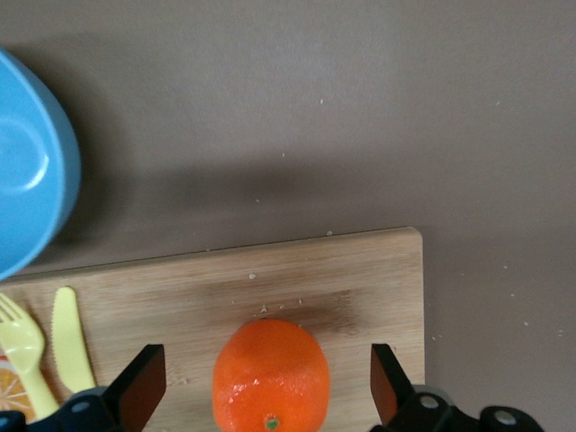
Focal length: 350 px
Prompt: Please find the distance between the orange near x=270, y=374 and the gripper's fingertips. (Unit: mm) Number only.
Response: 32

